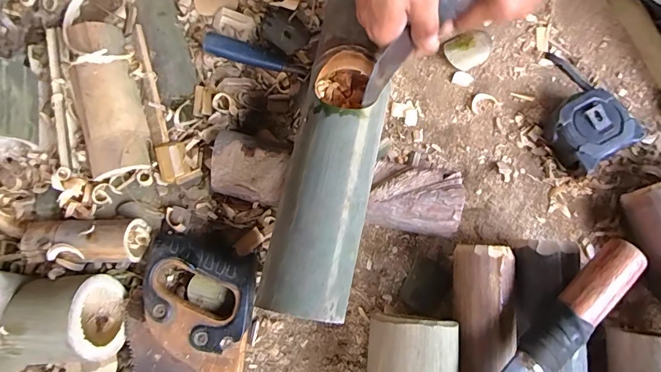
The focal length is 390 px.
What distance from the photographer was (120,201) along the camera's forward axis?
1.416ft

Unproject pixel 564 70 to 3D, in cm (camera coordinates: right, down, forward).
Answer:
(29.0, -14.2, 48.0)

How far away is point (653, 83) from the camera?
467mm

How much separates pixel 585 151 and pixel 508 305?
193 mm

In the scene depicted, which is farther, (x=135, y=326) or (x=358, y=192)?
(x=135, y=326)

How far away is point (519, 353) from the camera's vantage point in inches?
13.02

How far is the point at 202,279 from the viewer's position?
1.358 ft

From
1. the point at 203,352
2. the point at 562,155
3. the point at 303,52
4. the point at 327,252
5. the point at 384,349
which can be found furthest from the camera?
the point at 303,52

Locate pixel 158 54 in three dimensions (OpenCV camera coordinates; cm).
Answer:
(-21.1, -16.1, 47.6)

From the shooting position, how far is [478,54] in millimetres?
478

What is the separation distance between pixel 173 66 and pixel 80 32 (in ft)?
0.372

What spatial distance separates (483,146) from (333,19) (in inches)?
8.96

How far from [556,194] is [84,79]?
21.76 inches

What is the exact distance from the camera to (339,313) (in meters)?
0.317

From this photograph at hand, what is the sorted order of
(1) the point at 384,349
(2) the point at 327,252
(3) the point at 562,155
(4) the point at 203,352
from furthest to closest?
(3) the point at 562,155 > (4) the point at 203,352 > (1) the point at 384,349 > (2) the point at 327,252

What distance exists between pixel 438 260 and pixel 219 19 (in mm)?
404

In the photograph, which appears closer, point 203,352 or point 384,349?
point 384,349

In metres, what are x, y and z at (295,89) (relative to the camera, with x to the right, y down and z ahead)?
(-0.044, -0.120, 0.484)

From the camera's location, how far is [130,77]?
46.3cm

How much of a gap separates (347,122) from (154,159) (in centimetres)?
23.7

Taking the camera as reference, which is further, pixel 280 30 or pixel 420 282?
pixel 280 30

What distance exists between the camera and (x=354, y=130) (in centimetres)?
34.8

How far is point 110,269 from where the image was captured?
429 millimetres
